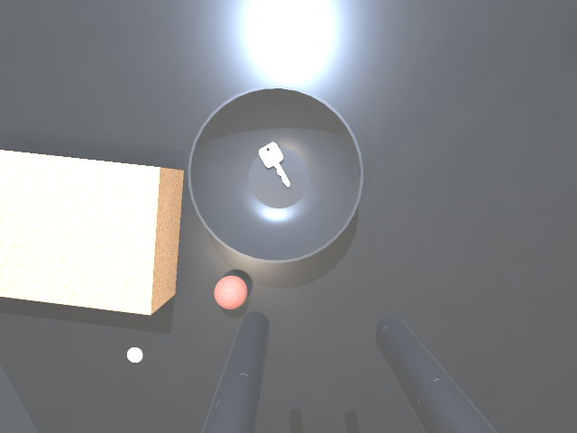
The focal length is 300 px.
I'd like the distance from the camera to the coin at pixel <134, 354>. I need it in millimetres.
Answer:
It's 430 millimetres away.
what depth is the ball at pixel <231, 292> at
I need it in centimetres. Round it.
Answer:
37 centimetres.
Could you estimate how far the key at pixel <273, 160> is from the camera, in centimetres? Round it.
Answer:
It's roughly 39 centimetres from the lens.
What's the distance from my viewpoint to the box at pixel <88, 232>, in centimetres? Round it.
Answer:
Approximately 34 centimetres.
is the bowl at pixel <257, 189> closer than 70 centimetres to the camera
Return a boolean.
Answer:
true
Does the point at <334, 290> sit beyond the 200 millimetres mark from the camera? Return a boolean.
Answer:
true
